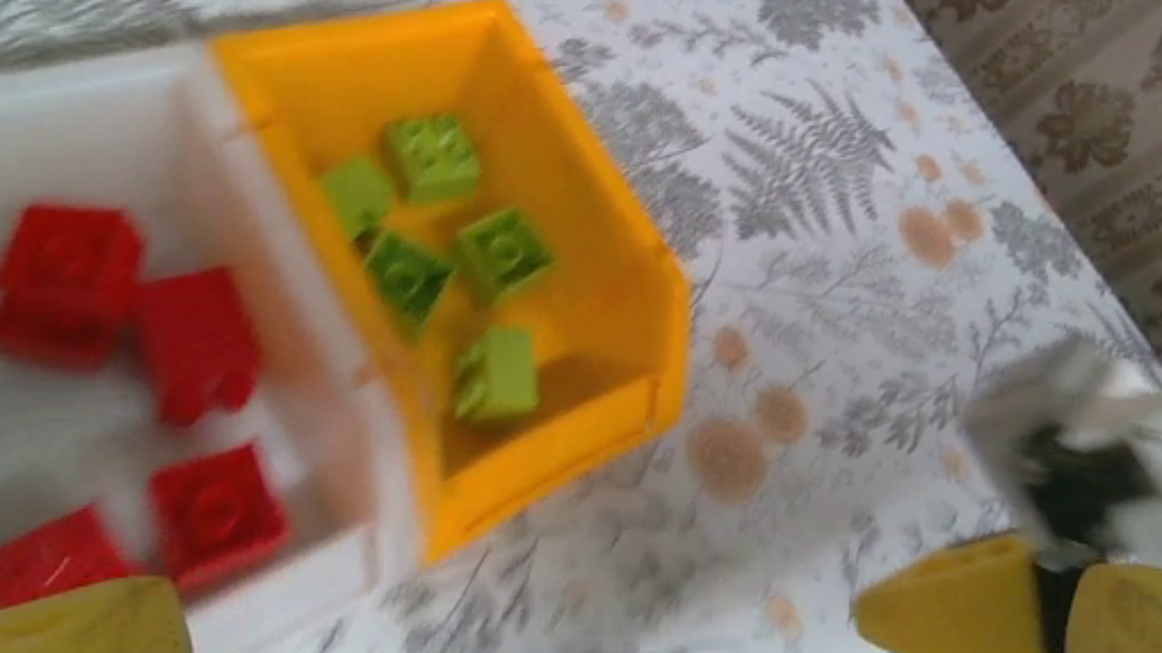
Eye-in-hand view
Compare the white bin at pixel (33, 129) with the orange-yellow bin at pixel (638, 320): which one is closer to the camera? -> The white bin
Can you estimate how long the orange-yellow bin at pixel (638, 320) is? I need it in inches. Roughly is fine. -> 7 inches
Estimate, in the real 3D scene, the distance from the orange-yellow bin at pixel (638, 320) to the white bin at pixel (33, 129). I need it in inches. Roughly is fine. -> 8 inches
